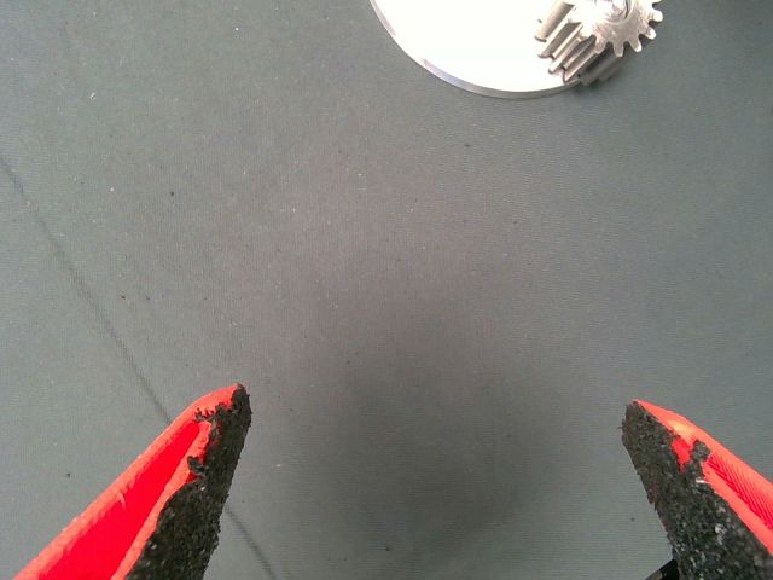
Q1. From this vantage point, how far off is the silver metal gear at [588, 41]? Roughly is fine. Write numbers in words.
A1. Nineteen centimetres.

